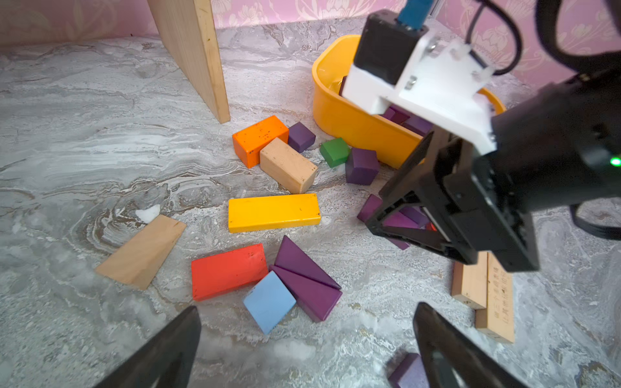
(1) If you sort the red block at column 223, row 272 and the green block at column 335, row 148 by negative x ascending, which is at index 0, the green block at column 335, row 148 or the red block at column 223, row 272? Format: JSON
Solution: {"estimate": "the green block"}
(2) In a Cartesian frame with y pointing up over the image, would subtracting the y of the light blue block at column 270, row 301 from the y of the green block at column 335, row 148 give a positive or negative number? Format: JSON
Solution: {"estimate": "positive"}
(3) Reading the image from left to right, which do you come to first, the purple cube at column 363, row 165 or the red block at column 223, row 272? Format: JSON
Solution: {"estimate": "the red block"}
